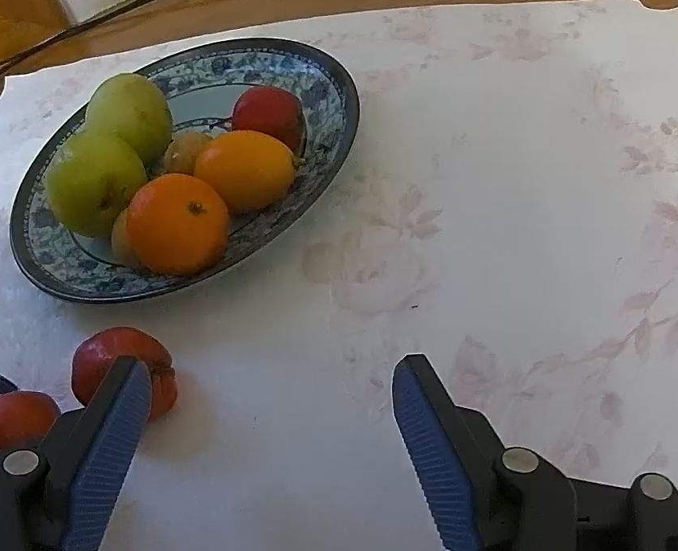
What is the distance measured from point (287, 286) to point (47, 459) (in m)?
0.110

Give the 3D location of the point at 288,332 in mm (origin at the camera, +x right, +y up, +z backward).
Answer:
(-16, -19, -163)

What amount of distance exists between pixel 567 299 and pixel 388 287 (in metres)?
0.060

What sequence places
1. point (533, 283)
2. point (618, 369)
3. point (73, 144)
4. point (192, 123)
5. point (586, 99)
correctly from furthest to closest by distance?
point (192, 123), point (586, 99), point (73, 144), point (533, 283), point (618, 369)

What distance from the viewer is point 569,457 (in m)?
0.120

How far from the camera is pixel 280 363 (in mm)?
157

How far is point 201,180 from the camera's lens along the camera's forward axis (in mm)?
164

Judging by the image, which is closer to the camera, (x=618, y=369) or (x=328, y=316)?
(x=618, y=369)

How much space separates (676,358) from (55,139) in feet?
0.995

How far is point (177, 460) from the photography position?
0.465ft

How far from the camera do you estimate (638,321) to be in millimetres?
136

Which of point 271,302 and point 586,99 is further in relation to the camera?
point 586,99

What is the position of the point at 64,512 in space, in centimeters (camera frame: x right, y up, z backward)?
(-4.2, -3.9, -6.4)

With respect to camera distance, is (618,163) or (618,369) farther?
(618,163)

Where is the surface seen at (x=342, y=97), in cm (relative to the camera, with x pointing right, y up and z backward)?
(0.3, 7.7, -20.8)

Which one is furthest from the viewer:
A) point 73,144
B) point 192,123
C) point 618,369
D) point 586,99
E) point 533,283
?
point 192,123

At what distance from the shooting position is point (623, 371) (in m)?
0.129

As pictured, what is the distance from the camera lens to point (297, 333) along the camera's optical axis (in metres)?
0.162

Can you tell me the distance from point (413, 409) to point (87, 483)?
67 millimetres

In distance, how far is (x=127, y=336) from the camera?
0.466ft

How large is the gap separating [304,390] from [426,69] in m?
0.174

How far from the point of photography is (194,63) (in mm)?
261

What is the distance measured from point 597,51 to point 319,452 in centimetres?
23.5
